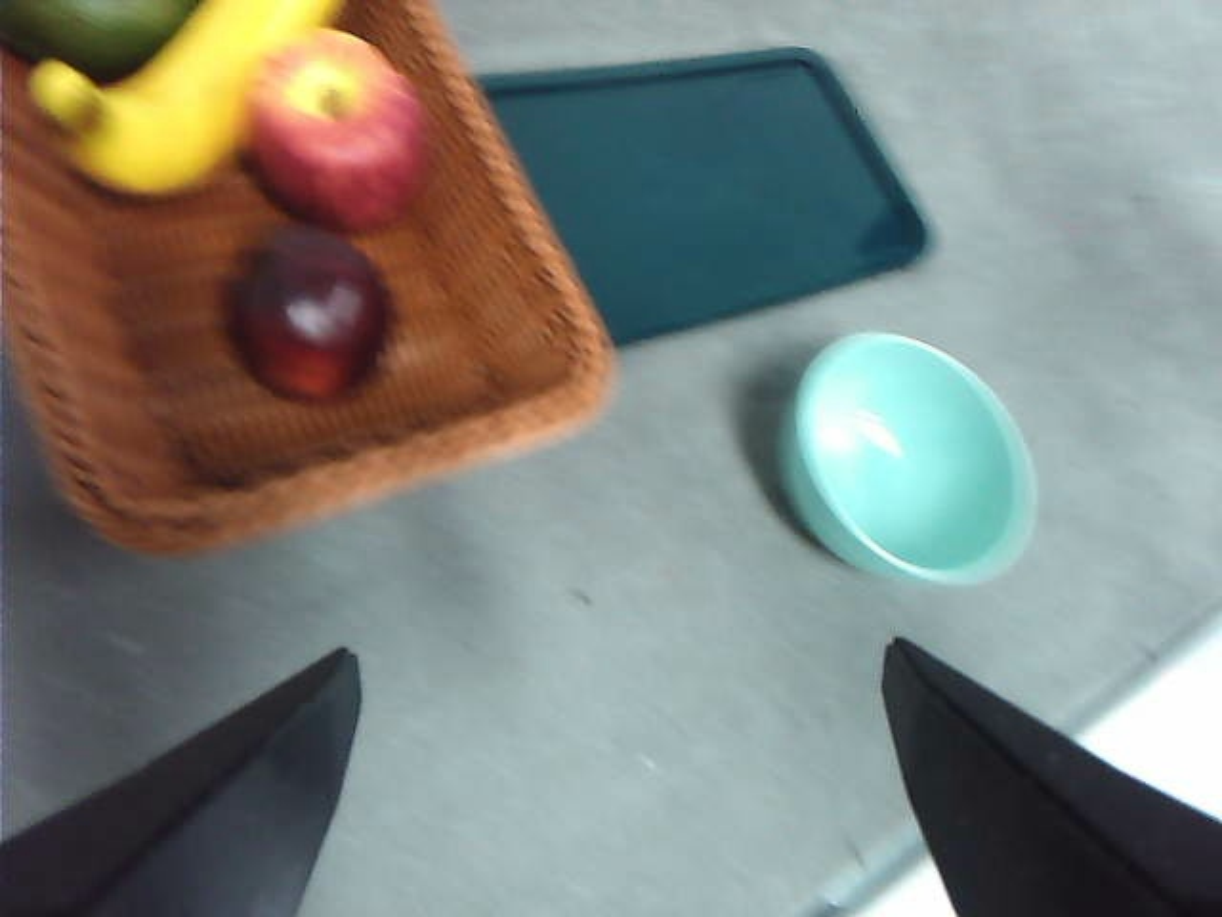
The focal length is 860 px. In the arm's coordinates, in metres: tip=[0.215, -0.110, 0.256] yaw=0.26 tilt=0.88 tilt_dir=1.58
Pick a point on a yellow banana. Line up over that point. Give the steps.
Yellow banana: pixel (182, 98)
Going straight down, the gripper lands at: (445, 822)
Gap right in the picture ≈ -0.133 m
Gap up in the picture ≈ 0.248 m
Picture right, in the arm's axes = (cos(yaw), sin(yaw)) = (cos(0.26), sin(0.26)) = (0.966, 0.257)
Picture up, in the arm's axes = (-sin(yaw), cos(yaw)) = (-0.257, 0.966)
Move = gap right × picture right + gap up × picture up = -0.133 × (0.966, 0.257) + 0.248 × (-0.257, 0.966) = (-0.192, 0.205) m
New position = tip + move = (0.215, -0.110) + (-0.192, 0.205) = (0.023, 0.095) m
Distance to move = √((-0.192)² + 0.205²) = 0.281 m
Lined up before the move (within 0.02 m)? 0.281 ≥ 0.02, so no
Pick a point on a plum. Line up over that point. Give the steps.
Plum: pixel (310, 312)
Going straight down, the gripper lands at: (445, 822)
Gap right in the picture ≈ -0.072 m
Gap up in the picture ≈ 0.159 m
Picture right, in the arm's axes = (cos(yaw), sin(yaw)) = (cos(0.26), sin(0.26)) = (0.966, 0.257)
Picture up, in the arm's axes = (-sin(yaw), cos(yaw)) = (-0.257, 0.966)
Move = gap right × picture right + gap up × picture up = -0.072 × (0.966, 0.257) + 0.159 × (-0.257, 0.966) = (-0.110, 0.135) m
New position = tip + move = (0.215, -0.110) + (-0.110, 0.135) = (0.105, 0.025) m
Distance to move = √((-0.110)² + 0.135²) = 0.174 m
Lined up before the move (within 0.02 m)? 0.174 ≥ 0.02, so no
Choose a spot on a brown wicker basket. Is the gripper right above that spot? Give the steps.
Brown wicker basket: pixel (518, 287)
Going straight down, the gripper lands at: (445, 822)
Gap right in the picture ≈ 0.005 m
Gap up in the picture ≈ 0.206 m
Picture right, in the arm's axes = (cos(yaw), sin(yaw)) = (cos(0.26), sin(0.26)) = (0.966, 0.257)
Picture up, in the arm's axes = (-sin(yaw), cos(yaw)) = (-0.257, 0.966)
Move = gap right × picture right + gap up × picture up = 0.005 × (0.966, 0.257) + 0.206 × (-0.257, 0.966) = (-0.048, 0.200) m
New position = tip + move = (0.215, -0.110) + (-0.048, 0.200) = (0.167, 0.090) m
Distance to move = √((-0.048)² + 0.200²) = 0.206 m
Lined up (within 0.02 m)? 0.206 ≥ 0.02, so no
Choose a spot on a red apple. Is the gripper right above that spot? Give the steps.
Red apple: pixel (338, 130)
Going straight down, the gripper lands at: (445, 822)
Gap right in the picture ≈ -0.072 m
Gap up in the picture ≈ 0.238 m
Picture right, in the arm's axes = (cos(yaw), sin(yaw)) = (cos(0.26), sin(0.26)) = (0.966, 0.257)
Picture up, in the arm's axes = (-sin(yaw), cos(yaw)) = (-0.257, 0.966)
Move = gap right × picture right + gap up × picture up = -0.072 × (0.966, 0.257) + 0.238 × (-0.257, 0.966) = (-0.131, 0.211) m
New position = tip + move = (0.215, -0.110) + (-0.131, 0.211) = (0.084, 0.101) m
Distance to move = √((-0.131)² + 0.211²) = 0.248 m
Lined up (within 0.02 m)? 0.248 ≥ 0.02, so no
